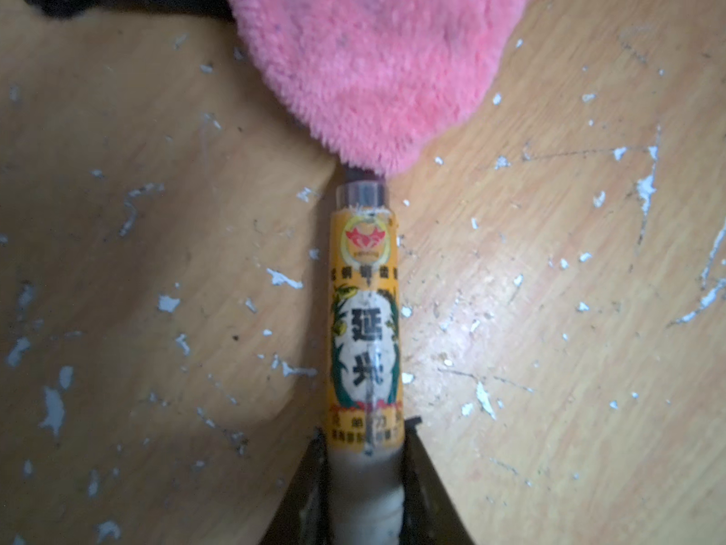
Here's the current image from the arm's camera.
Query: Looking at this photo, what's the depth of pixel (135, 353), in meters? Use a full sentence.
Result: From where the picture was taken, pixel (135, 353) is about 0.097 m away.
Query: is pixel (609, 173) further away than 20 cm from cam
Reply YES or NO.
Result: NO
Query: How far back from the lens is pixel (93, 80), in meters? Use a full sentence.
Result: The z-distance from the camera to pixel (93, 80) is 0.095 m.
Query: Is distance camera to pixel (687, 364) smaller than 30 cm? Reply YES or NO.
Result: YES
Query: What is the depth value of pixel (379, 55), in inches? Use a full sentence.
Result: The distance from the camera to pixel (379, 55) is 3.3 in.
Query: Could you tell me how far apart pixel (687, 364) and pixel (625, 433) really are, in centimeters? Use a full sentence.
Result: Pixel (625, 433) lies at a distance from pixel (687, 364) of about 3.7 cm.
